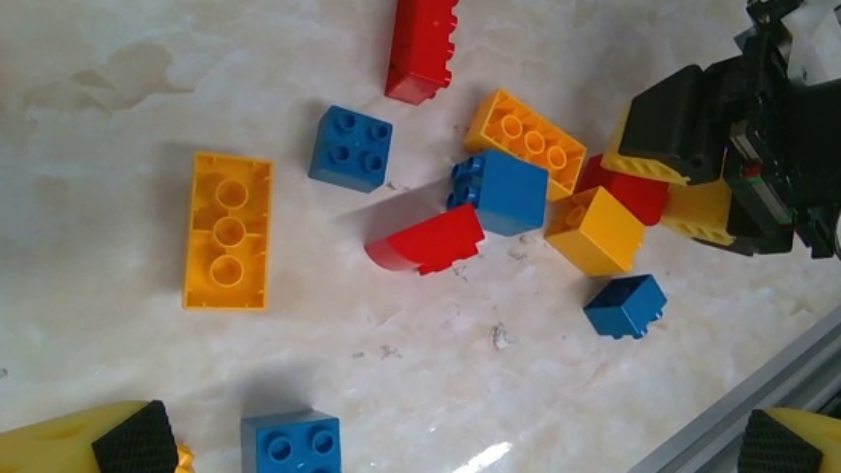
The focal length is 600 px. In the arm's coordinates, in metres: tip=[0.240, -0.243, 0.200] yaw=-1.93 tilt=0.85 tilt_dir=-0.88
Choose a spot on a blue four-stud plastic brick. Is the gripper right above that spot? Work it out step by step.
Blue four-stud plastic brick: pixel (352, 144)
Spot straight below the gripper: (238, 393)
Gap right in the picture ≈ 0.037 m
Gap up in the picture ≈ 0.111 m
Picture right, in the arm's axes = (cos(yaw), sin(yaw)) = (cos(-1.93), sin(-1.93)) = (-0.352, -0.936)
Picture up, in the arm's axes = (-sin(yaw), cos(yaw)) = (0.936, -0.352)
Move = gap right · picture right + gap up · picture up = 0.037 · (-0.352, -0.936) + 0.111 · (0.936, -0.352) = (0.091, -0.074) m
Target = tip + move = (0.240, -0.243) + (0.091, -0.074) = (0.331, -0.317) m
Distance to move = √(0.091² + (-0.074)²) = 0.117 m
Lined up (within 0.02 m)? 0.117 ≥ 0.02, so no
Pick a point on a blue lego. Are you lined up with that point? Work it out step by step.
Blue lego: pixel (288, 451)
Spot straight below the gripper: (238, 393)
Gap right in the picture ≈ 0.013 m
Gap up in the picture ≈ -0.020 m
Picture right, in the arm's axes = (cos(yaw), sin(yaw)) = (cos(-1.93), sin(-1.93)) = (-0.352, -0.936)
Picture up, in the arm's axes = (-sin(yaw), cos(yaw)) = (0.936, -0.352)
Move = gap right · picture right + gap up · picture up = 0.013 · (-0.352, -0.936) + (-0.020) · (0.936, -0.352) = (-0.023, -0.005) m
Target = tip + move = (0.240, -0.243) + (-0.023, -0.005) = (0.217, -0.248) m
Distance to move = √((-0.023)² + (-0.005)²) = 0.024 m
Lined up (within 0.02 m)? 0.024 ≥ 0.02, so no
